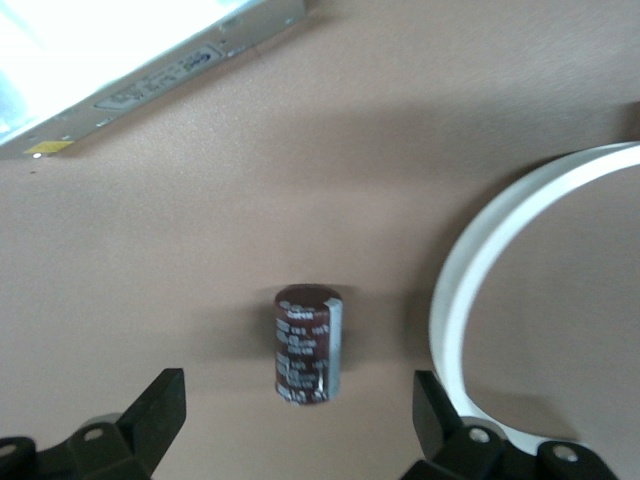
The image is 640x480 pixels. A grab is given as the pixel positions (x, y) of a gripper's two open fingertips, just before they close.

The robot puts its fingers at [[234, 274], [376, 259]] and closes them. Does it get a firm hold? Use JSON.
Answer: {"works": false, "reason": "slips"}

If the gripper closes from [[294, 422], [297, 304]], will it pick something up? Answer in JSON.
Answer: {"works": false, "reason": "finger_hits_object"}

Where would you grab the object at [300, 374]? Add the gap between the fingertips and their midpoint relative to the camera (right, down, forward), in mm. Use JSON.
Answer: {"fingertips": [[254, 332], [364, 334]], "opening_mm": 52, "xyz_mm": [-7, 42, 183]}

